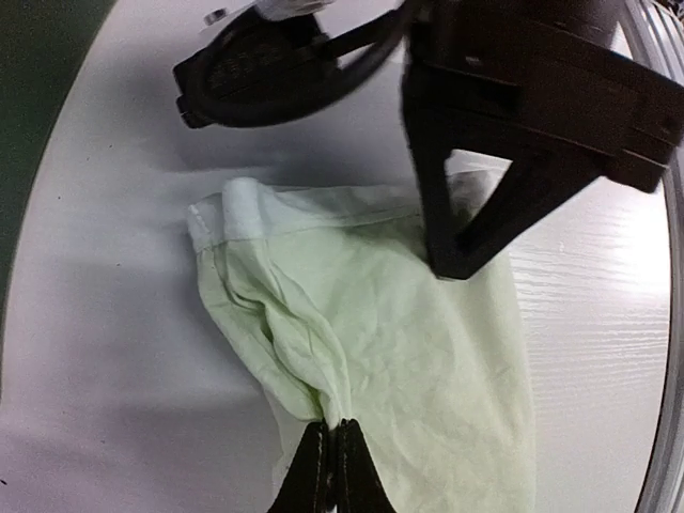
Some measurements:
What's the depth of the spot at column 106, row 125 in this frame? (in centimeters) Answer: About 15 cm
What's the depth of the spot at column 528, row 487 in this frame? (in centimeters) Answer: About 14 cm
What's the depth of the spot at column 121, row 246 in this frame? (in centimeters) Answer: About 14 cm
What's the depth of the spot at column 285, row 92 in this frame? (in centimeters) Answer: About 10 cm
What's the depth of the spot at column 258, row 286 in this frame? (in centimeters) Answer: About 14 cm
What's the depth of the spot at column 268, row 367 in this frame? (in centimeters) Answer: About 13 cm
